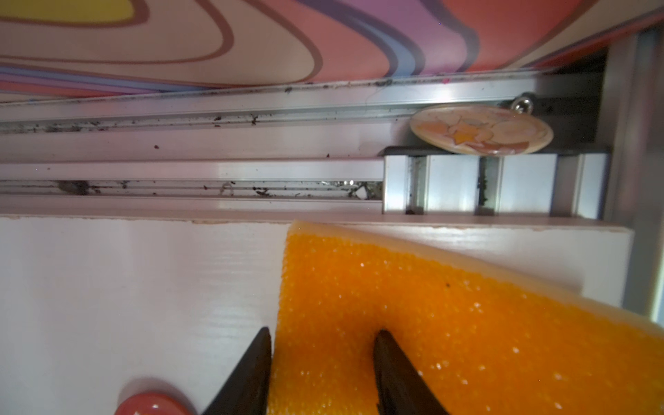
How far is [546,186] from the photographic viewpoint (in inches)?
3.75

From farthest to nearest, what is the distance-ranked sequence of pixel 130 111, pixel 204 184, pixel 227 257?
pixel 130 111 > pixel 204 184 > pixel 227 257

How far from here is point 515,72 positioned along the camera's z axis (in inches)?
4.44

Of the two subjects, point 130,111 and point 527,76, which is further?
point 130,111

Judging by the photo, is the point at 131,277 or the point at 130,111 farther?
the point at 130,111

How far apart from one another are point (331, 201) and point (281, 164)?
0.096ft

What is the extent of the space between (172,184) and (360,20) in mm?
118

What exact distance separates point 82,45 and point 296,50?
3.22 inches

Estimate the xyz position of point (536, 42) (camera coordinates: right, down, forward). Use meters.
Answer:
(0.085, -0.060, 0.090)

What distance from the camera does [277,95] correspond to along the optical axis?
133 millimetres

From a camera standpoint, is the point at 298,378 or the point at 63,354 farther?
the point at 63,354

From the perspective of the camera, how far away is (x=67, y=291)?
12.3 cm

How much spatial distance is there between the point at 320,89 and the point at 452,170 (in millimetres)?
78

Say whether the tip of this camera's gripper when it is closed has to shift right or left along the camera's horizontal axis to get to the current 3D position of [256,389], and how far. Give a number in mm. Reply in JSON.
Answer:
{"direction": "left", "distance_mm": 18}

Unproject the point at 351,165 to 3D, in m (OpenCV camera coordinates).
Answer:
(0.015, -0.017, 0.106)

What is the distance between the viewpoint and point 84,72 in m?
0.114

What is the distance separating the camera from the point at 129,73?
0.377ft

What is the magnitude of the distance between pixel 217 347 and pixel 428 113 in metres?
0.149

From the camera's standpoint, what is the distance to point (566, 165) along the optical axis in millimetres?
95

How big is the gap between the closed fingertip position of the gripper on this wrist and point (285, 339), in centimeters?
1.6

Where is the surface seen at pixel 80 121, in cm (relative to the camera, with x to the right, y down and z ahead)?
(-16.3, -5.5, 15.8)

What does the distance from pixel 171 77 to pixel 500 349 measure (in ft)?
0.577

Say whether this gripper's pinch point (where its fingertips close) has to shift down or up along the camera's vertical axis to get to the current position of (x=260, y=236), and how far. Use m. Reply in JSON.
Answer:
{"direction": "up", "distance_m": 0.038}

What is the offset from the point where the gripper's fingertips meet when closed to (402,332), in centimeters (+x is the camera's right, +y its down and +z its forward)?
(3.0, -1.0, -1.4)

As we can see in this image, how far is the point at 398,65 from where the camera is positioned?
107 mm

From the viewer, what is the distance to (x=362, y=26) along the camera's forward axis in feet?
0.265

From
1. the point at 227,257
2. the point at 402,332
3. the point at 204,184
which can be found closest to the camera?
the point at 402,332
